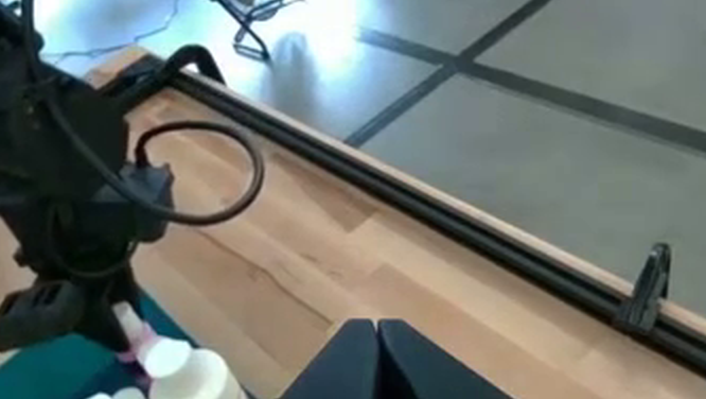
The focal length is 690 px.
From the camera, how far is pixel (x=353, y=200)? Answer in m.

Somewhere near 0.684 metres.

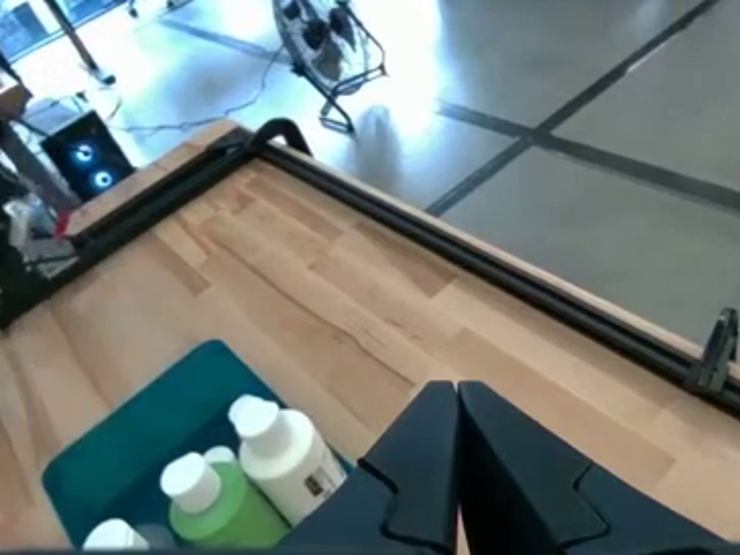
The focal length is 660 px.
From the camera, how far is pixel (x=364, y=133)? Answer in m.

Somewhere near 2.728 metres.

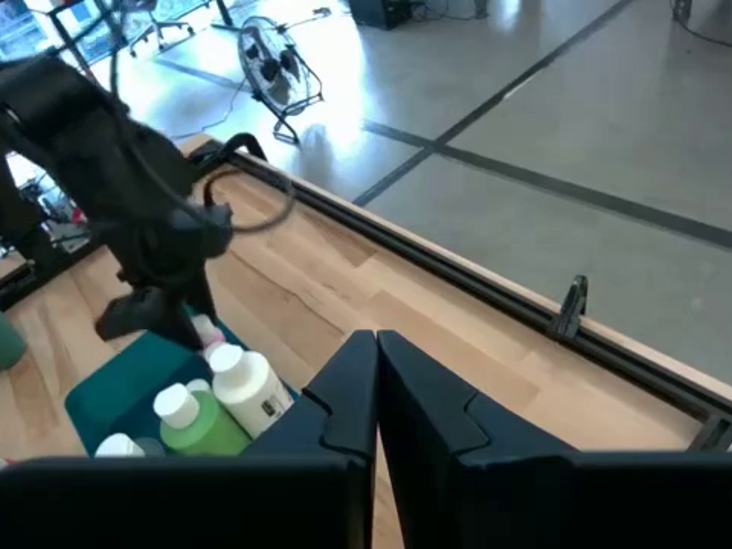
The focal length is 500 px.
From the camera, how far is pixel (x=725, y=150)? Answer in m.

Somewhere near 1.871 metres.

